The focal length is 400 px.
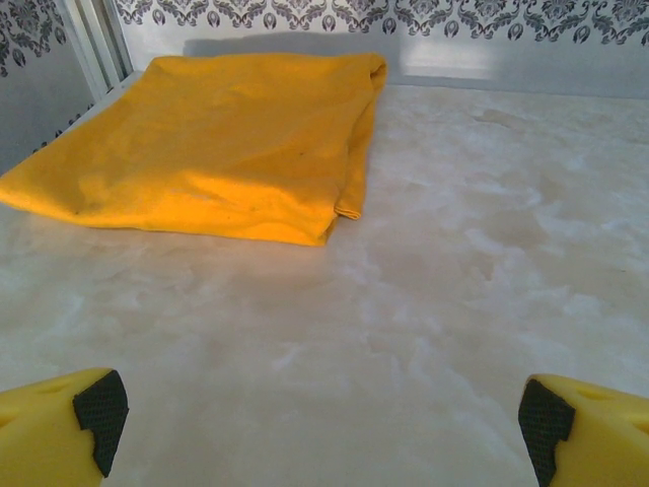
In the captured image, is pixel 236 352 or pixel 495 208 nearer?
pixel 236 352

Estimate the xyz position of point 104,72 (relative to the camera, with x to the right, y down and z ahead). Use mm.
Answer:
(-232, -190, 431)

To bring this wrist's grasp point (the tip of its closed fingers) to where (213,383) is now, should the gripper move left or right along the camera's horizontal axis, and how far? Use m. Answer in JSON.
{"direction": "left", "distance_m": 0.047}

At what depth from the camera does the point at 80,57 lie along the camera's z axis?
413 mm

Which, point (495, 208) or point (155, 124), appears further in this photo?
point (155, 124)

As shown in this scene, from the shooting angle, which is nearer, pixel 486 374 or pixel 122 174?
pixel 486 374

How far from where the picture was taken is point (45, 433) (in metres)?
0.070

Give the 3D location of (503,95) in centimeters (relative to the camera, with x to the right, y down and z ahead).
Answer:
(17.5, -14.3, 37.4)

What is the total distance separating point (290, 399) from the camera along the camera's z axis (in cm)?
17.1

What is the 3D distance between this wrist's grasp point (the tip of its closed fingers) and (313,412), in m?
0.081

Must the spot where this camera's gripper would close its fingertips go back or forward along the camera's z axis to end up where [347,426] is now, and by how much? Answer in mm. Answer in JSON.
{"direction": "forward", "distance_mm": 69}

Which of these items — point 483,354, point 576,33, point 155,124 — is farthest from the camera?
point 576,33

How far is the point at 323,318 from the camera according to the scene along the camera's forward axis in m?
0.200

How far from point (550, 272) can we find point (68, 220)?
10.96 inches

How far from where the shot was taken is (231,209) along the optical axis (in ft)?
0.715

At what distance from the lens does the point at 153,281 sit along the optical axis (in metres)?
0.218

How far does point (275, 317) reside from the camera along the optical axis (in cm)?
20.1

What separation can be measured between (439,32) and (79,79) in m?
0.373

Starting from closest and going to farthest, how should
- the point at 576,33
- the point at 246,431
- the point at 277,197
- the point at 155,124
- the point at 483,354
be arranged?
the point at 246,431, the point at 483,354, the point at 277,197, the point at 155,124, the point at 576,33

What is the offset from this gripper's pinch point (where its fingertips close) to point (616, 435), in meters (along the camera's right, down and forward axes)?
(0.049, -0.003, -0.028)

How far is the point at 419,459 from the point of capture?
0.504 feet

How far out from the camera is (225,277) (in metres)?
0.220

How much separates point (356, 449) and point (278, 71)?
285 millimetres

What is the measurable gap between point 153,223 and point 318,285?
10.2cm

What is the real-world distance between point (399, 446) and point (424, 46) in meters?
0.374

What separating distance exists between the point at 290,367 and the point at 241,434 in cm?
3.5

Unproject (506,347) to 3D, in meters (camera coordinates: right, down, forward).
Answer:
(0.089, 0.048, 0.187)
